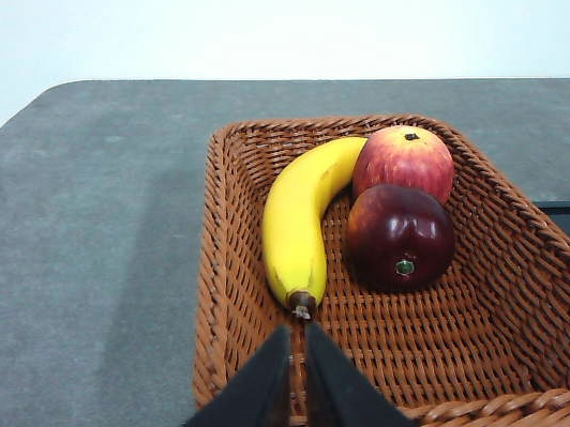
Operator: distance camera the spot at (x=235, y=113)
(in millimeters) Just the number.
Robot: 593
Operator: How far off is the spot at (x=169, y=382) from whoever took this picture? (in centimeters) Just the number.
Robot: 25.3
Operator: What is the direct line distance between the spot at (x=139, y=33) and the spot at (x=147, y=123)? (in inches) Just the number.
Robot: 7.3
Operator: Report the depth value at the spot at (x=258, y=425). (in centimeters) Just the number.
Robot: 7.9
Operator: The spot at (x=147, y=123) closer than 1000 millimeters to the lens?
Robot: yes
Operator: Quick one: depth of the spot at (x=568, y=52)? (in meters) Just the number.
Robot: 0.721
